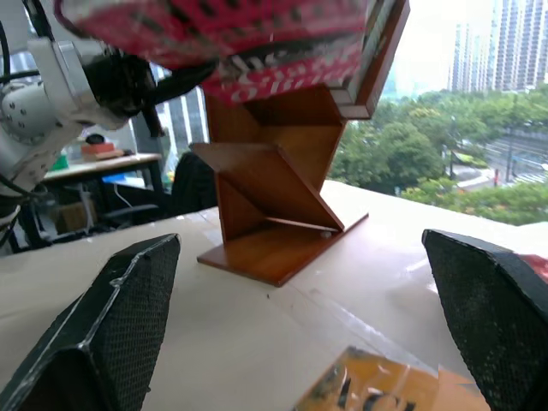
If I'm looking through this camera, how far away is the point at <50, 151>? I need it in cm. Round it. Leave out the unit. 33
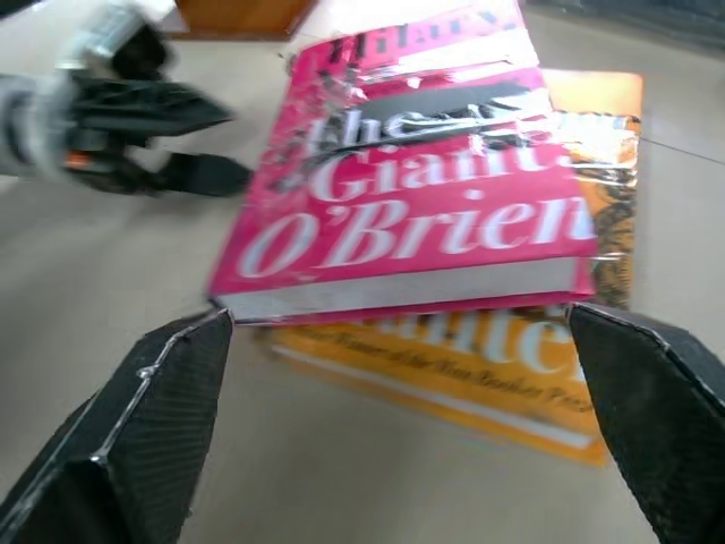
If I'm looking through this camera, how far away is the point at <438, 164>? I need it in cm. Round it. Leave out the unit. 18
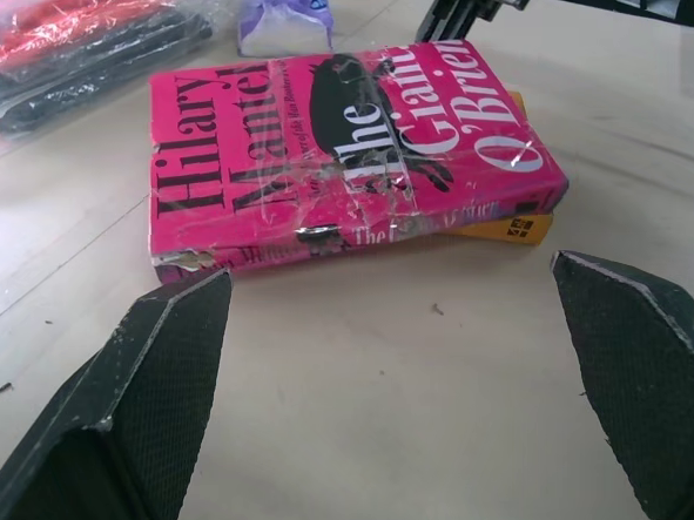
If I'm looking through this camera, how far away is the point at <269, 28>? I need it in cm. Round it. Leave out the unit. 37
